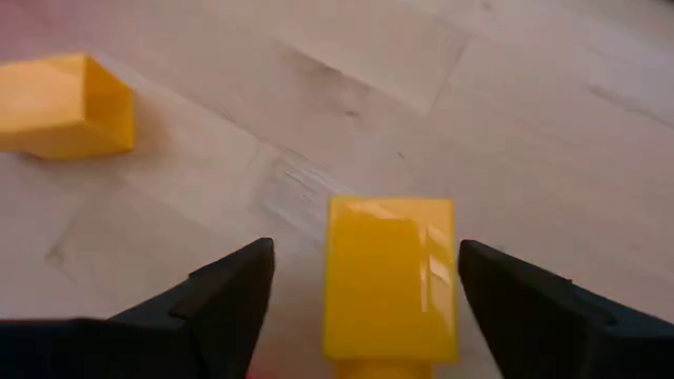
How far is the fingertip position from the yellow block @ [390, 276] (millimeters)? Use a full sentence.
The yellow block @ [390, 276] is located 25 mm from the end effector's fingertips.
